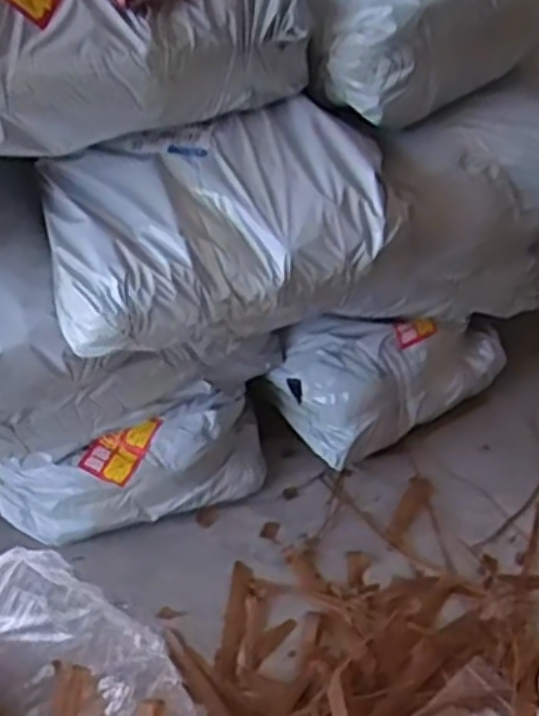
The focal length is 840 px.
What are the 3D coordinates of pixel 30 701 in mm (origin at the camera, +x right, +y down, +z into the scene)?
(-211, 303, 729)

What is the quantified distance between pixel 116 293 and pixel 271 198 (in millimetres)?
159

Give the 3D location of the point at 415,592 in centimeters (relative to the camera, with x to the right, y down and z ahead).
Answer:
(14.9, 24.0, 83.5)

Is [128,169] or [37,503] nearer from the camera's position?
[128,169]

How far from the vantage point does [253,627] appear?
0.817 meters

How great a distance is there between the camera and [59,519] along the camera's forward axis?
0.879m

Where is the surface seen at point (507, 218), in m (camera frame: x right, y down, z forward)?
(0.239, -0.139, 0.848)

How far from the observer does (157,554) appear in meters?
0.902

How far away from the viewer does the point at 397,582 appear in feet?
2.782

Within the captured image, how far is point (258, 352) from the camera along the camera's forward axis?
2.979 feet

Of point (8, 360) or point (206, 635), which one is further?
point (206, 635)

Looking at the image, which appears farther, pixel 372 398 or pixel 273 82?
pixel 372 398

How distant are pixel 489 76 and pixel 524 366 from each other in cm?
36.3

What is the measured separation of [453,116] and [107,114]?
334mm

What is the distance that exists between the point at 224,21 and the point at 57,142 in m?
0.165

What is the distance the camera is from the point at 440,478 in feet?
3.084

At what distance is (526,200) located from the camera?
0.849m

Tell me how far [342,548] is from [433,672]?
17.2 centimetres

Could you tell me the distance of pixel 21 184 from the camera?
780 millimetres

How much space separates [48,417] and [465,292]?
45.4 centimetres

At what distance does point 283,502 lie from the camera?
3.044ft
